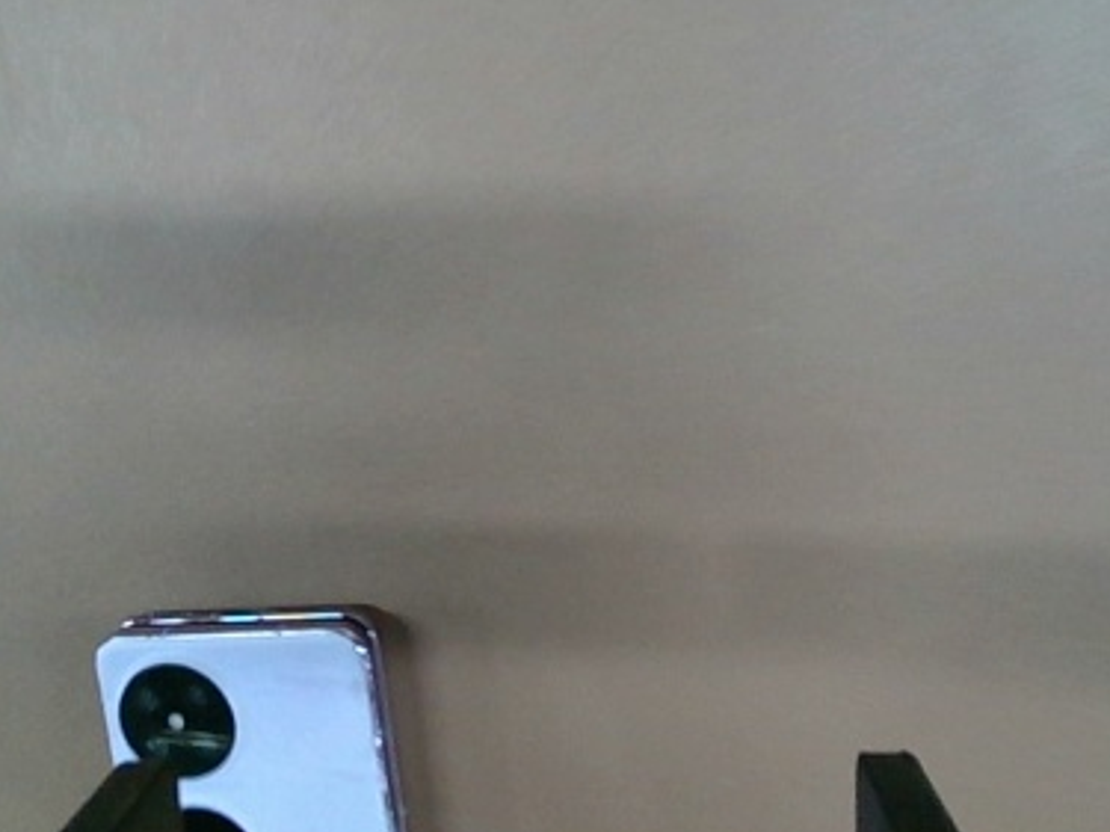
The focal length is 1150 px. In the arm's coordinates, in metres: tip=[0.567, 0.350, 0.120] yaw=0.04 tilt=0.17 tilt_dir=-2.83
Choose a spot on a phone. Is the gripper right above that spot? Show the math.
Phone: pixel (264, 697)
Spot straight below the gripper: (630, 522)
Gap right in the picture ~ -0.090 m
Gap up in the picture ~ -0.042 m
Picture right, in the arm's axes = (cos(yaw), sin(yaw)) = (cos(0.04), sin(0.04)) = (0.999, 0.040)
Picture up, in the arm's axes = (-sin(yaw), cos(yaw)) = (-0.040, 0.999)
Move = gap right * picture right + gap up * picture up = -0.090 * (0.999, 0.040) + (-0.042) * (-0.040, 0.999) = (-0.088, -0.046) m
New position = tip + move = (0.567, 0.350) + (-0.088, -0.046) = (0.479, 0.304) m
Length of the move = sqrt((-0.088)**2 + (-0.046)**2) = 0.099 m
Lined up (within 0.02 m)? 0.099 >= 0.02, so no
